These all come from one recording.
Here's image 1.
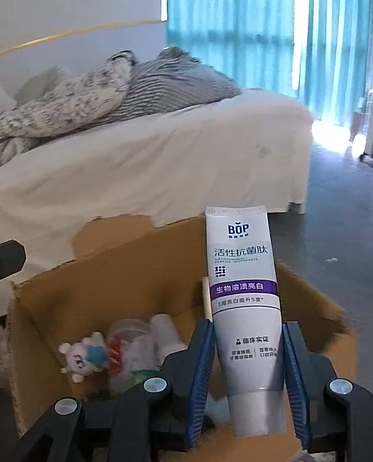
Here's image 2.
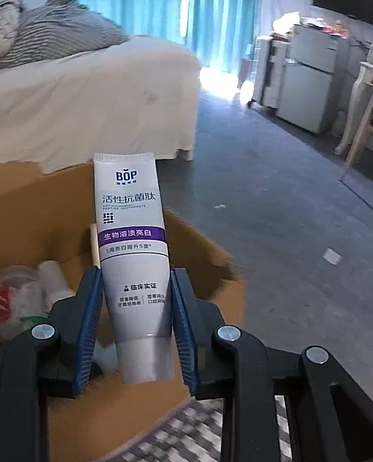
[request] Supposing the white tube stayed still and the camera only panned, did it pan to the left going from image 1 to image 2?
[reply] No.
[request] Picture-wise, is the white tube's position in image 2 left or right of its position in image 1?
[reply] Left.
